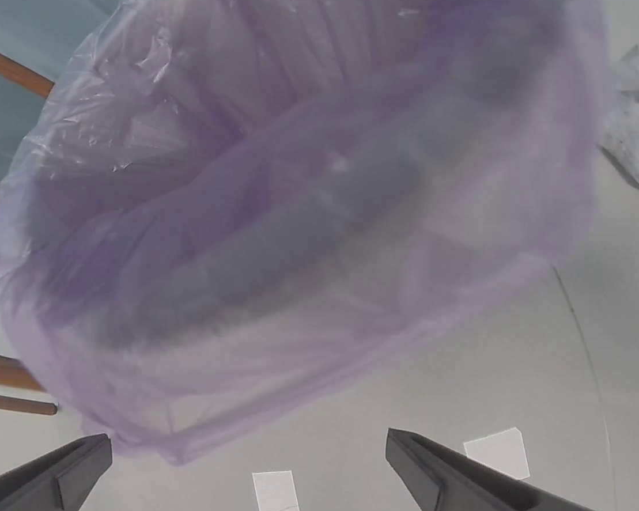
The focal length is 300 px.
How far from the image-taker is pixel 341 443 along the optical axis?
9.30 inches

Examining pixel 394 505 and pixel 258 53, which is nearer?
pixel 258 53

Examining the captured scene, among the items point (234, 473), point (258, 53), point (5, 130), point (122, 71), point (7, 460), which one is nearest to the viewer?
point (122, 71)

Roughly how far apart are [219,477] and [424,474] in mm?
296

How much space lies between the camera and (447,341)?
24.0cm

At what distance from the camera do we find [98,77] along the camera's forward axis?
135mm

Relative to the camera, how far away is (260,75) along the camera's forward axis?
187 mm

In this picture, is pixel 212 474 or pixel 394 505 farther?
pixel 212 474

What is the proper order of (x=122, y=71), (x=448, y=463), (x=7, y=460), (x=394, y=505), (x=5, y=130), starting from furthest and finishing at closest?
(x=7, y=460) → (x=5, y=130) → (x=394, y=505) → (x=122, y=71) → (x=448, y=463)

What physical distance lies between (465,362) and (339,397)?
0.112 meters

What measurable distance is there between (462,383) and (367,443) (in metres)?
0.094

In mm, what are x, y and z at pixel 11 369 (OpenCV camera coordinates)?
(-256, 90, 152)

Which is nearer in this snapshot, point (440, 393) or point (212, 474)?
point (440, 393)

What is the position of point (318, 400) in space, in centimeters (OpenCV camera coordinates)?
(0.3, 13.4, 26.0)

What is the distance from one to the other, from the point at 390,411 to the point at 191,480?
249 millimetres

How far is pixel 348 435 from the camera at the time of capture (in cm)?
23.7

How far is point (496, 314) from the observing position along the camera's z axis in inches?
9.22

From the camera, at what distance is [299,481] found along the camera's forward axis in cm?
23.3

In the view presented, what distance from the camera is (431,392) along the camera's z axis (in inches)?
9.03

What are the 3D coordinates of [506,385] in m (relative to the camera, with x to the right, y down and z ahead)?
(0.154, 0.095, 0.210)

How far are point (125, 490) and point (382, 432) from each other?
15.28 inches

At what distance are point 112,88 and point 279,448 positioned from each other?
32.4cm

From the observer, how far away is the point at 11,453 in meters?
0.429
